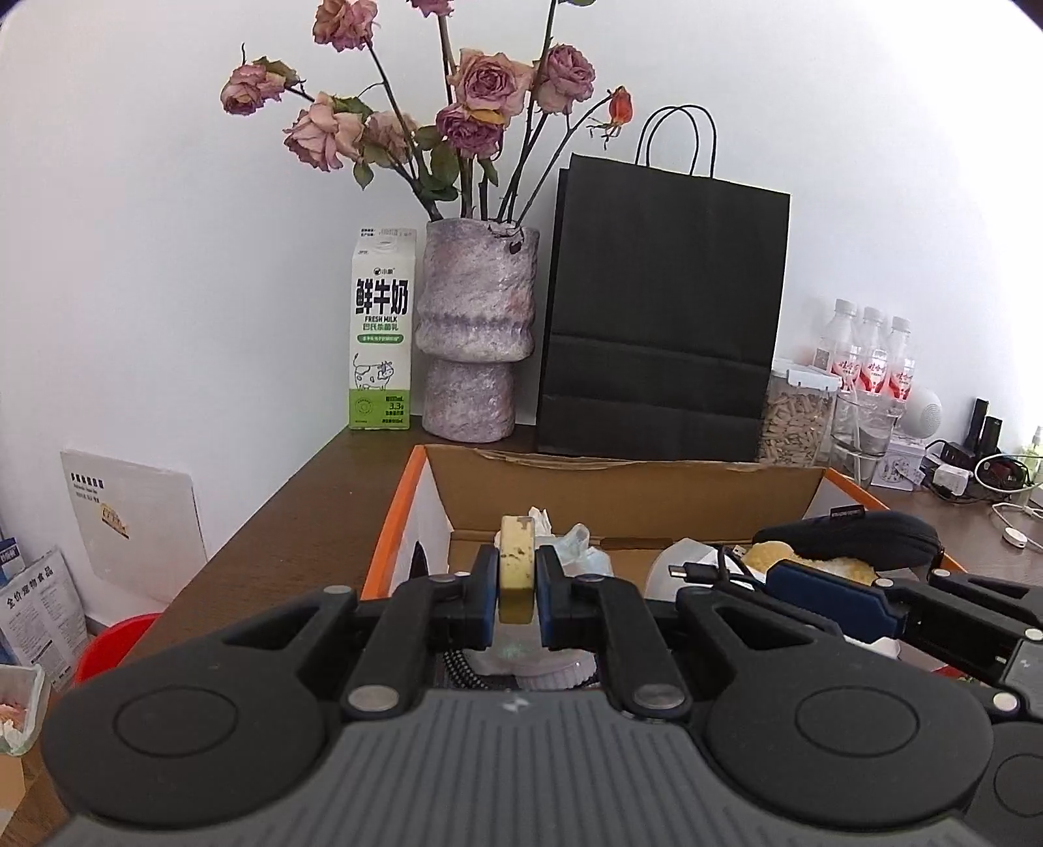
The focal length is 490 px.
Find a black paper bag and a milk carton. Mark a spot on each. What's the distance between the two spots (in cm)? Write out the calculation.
Black paper bag: at (664, 295), depth ≈ 48.6 cm
Milk carton: at (385, 254), depth ≈ 49.5 cm
Difference across the image ≈ 30.5 cm
Depth difference = 49.5 − 48.6 = 0.9 cm
Distance = √(difference across the image² + depth difference²) = √(30.5² + 0.9²) = 30.5 cm
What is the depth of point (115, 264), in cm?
58.5
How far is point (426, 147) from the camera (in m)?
0.434
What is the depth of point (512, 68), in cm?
33.2
